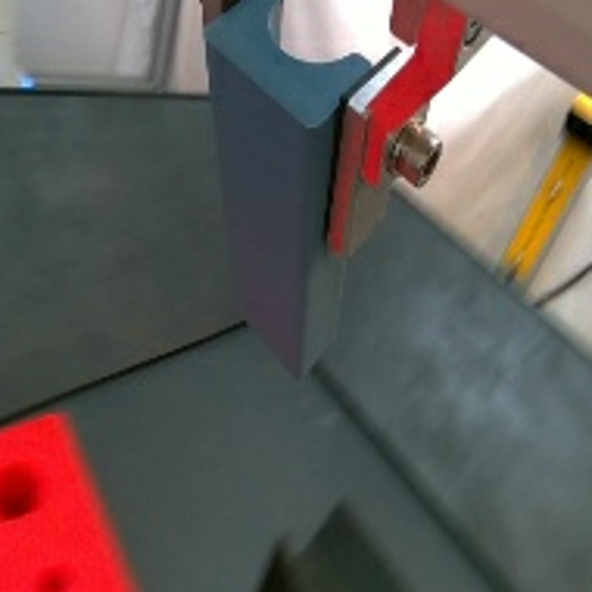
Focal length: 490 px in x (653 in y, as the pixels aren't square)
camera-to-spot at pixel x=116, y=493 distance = 40.1 cm
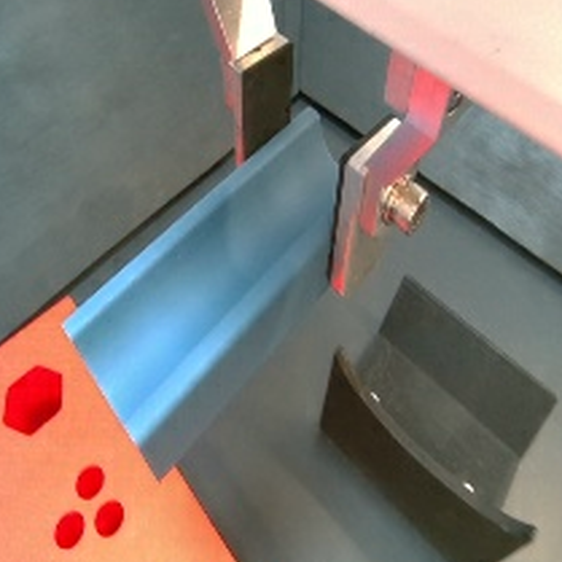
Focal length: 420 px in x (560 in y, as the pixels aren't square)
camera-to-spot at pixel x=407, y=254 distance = 38.4 cm
